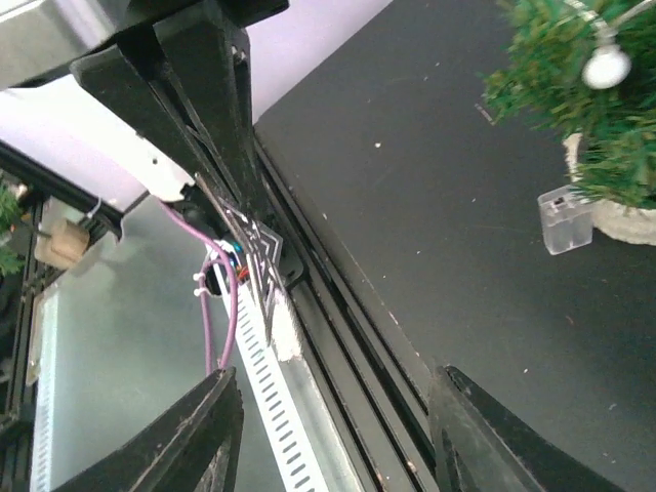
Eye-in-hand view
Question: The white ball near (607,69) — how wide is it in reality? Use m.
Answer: 0.016 meters.

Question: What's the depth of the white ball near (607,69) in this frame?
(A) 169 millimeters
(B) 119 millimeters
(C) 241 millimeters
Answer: A

